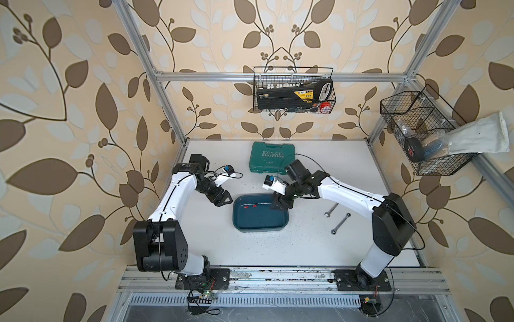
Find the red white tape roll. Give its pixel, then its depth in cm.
(325, 106), 87.5 cm
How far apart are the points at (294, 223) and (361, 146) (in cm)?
67.4
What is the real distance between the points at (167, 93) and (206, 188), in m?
0.627
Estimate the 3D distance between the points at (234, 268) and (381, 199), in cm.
60.4
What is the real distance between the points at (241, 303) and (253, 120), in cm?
85.9
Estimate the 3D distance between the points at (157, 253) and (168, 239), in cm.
5.8
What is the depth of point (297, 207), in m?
0.931
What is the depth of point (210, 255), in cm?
84.5
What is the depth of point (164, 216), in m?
0.456
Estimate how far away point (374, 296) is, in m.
0.720
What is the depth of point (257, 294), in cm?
72.5
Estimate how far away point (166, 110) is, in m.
1.071
